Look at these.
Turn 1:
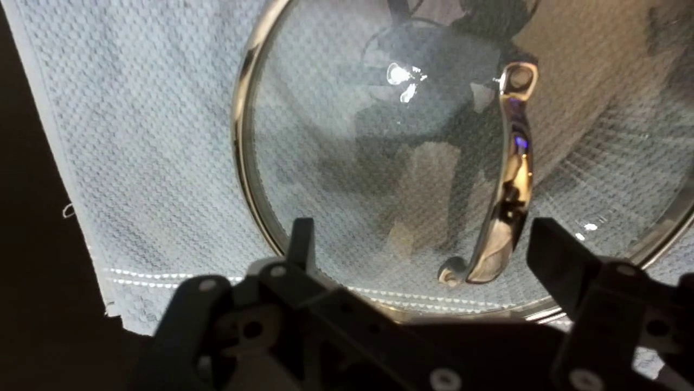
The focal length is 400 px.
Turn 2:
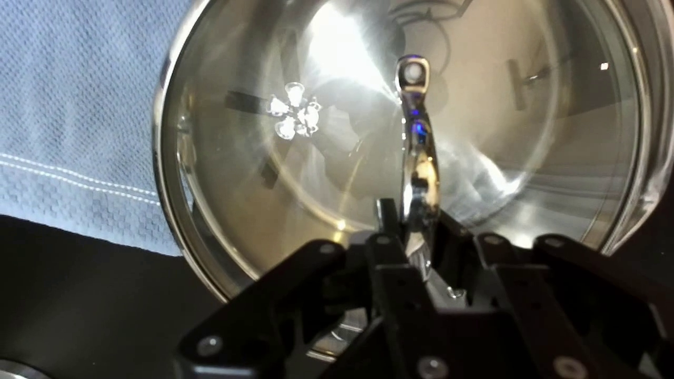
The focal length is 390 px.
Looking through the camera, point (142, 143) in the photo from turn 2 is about 327 mm away.
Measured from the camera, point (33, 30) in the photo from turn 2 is 297 mm away.
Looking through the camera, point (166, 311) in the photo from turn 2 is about 407 mm away.
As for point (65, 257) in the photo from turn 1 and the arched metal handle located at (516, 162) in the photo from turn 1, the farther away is point (65, 257) in the photo from turn 1.
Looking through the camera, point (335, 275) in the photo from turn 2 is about 115 mm away.
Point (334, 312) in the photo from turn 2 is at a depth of 125 mm.
